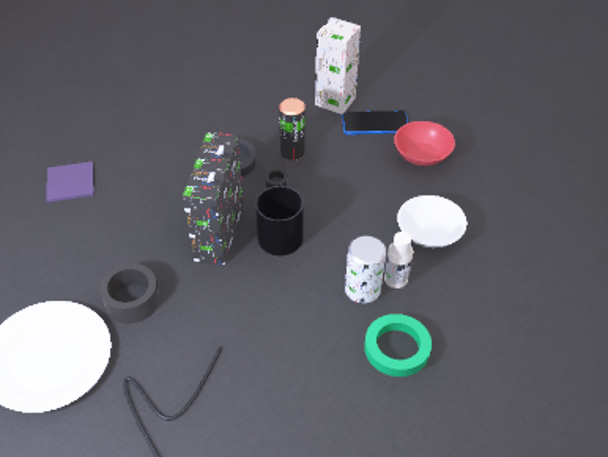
Give me the range from the camera to the phone located at (374,122). Roughly is fine. Answer: About 6 feet.
I'd like the distance from the camera to the tile located at (70,182). Roughly is fine. Answer: About 5 feet.
The spot at (35,322) or the spot at (292,84), which one's closer? Answer: The spot at (35,322).
Next: the spot at (364,292) or the spot at (318,44), which is closer to the camera? Answer: The spot at (364,292).
